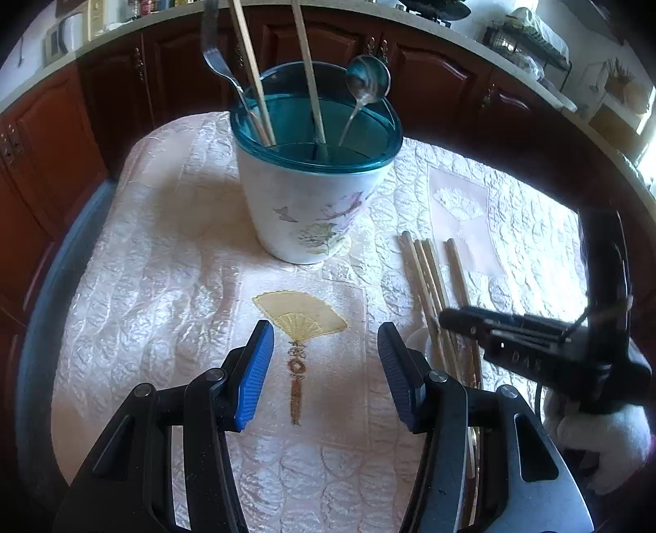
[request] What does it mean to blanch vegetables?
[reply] Boil them briefly, then cool them quickly
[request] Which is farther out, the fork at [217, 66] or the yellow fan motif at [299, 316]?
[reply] yellow fan motif
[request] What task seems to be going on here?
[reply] Chopsticks and other utensils seem to be getting sorted into a container.
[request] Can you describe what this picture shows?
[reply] Black gripper jaws with blue pads reach over a table with a quilted pale cloth, where a floral container holds utensils and several chopsticks lie beside another black device, with wooden kitchen cabinets behind.
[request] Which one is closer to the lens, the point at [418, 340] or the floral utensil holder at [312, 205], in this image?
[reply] floral utensil holder
